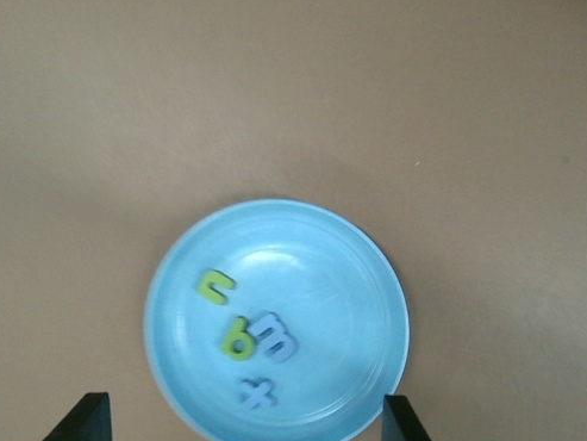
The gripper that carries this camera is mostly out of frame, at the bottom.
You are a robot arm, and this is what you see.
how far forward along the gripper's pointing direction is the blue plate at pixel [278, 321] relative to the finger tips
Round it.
20 cm
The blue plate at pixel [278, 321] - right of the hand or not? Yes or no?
yes
